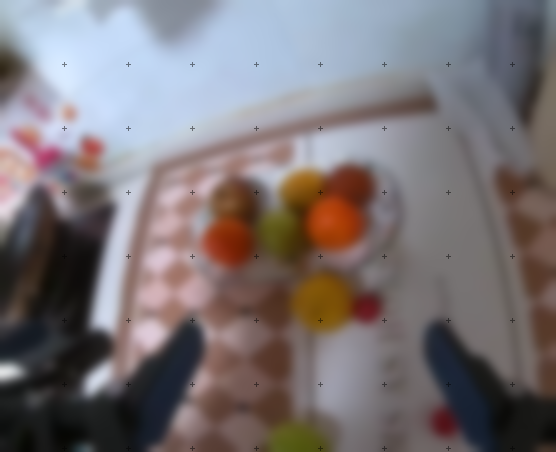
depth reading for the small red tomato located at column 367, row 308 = 30.1 centimetres.
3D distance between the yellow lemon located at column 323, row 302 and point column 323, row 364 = 8.2 centimetres.
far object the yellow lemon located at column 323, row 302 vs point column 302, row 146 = Point column 302, row 146.
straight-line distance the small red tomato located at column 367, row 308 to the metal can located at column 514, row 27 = 37.0 centimetres.
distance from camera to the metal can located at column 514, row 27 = 22.2 centimetres.
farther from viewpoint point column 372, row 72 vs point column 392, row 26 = Point column 372, row 72.
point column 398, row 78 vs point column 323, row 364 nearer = Point column 323, row 364.
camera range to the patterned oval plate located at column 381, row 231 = 33.9 centimetres.
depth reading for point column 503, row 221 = 29.9 centimetres.
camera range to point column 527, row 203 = 29.4 centimetres.
